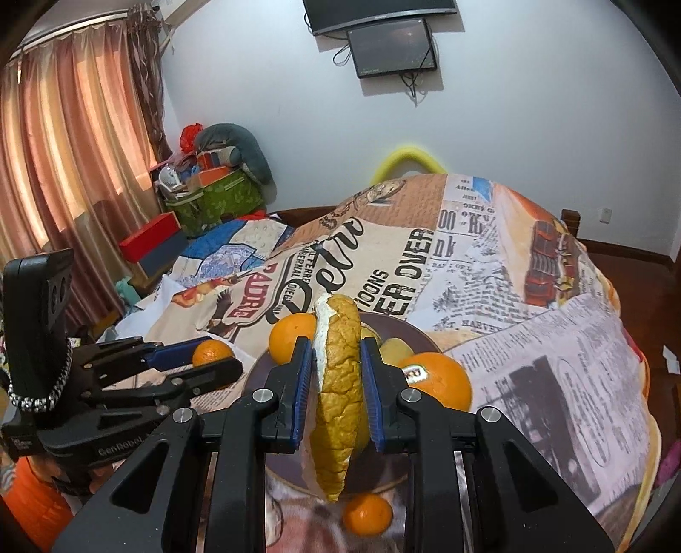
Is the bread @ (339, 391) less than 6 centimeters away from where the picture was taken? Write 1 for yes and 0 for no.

0

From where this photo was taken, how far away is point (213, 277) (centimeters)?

About 85.2 centimeters

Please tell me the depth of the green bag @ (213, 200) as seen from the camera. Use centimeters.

About 137.5 centimeters

